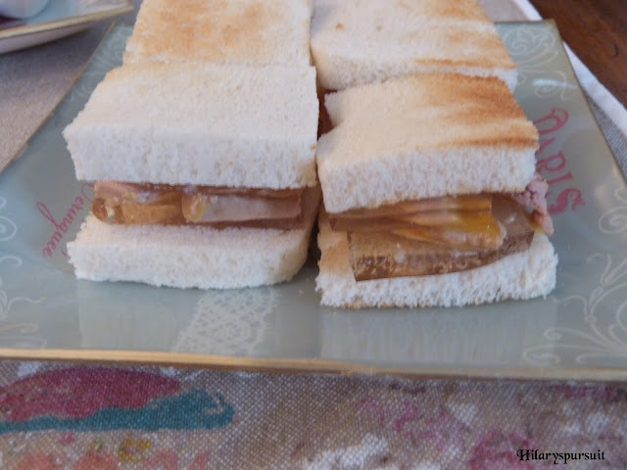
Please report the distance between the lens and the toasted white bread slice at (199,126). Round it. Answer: 21 cm
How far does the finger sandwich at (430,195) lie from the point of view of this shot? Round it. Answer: 21 cm
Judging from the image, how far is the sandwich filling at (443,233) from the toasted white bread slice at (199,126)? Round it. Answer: 6 cm
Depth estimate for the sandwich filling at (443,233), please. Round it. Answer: 21 cm
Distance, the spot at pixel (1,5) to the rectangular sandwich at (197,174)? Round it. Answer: 14 cm
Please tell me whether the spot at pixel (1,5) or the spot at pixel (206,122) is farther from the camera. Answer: The spot at pixel (1,5)
